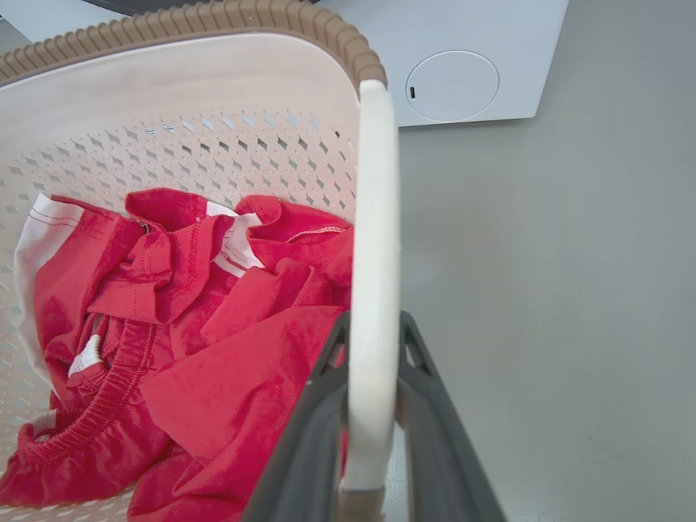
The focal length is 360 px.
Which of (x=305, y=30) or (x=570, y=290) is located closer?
(x=305, y=30)

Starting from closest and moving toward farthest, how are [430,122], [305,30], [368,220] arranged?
[368,220] < [305,30] < [430,122]

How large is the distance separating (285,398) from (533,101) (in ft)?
0.79

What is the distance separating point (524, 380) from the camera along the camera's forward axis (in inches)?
7.48

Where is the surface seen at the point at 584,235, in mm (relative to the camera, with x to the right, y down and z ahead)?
(136, -15, 202)

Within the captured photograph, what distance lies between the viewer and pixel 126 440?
0.22 metres

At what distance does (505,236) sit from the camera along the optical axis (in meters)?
0.21

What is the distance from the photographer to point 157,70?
0.18m

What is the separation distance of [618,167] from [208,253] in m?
0.26

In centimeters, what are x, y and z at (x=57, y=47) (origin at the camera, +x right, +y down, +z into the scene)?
(-13.5, -9.9, 17.9)

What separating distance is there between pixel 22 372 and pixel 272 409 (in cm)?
22.2

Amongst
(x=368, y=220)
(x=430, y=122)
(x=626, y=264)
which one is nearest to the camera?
(x=368, y=220)

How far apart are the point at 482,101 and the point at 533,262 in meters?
0.12

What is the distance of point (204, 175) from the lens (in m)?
0.24

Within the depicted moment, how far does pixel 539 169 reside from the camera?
22.2 centimetres

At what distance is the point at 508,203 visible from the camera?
0.724 ft

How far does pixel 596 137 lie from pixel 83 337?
13.87 inches

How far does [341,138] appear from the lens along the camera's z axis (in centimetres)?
18.4

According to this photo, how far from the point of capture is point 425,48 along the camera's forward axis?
222 millimetres

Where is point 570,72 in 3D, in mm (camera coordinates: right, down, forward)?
(149, -127, 243)

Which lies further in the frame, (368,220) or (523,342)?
(523,342)

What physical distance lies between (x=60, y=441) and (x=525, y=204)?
0.31 m

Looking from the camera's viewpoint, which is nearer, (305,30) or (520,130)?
(305,30)
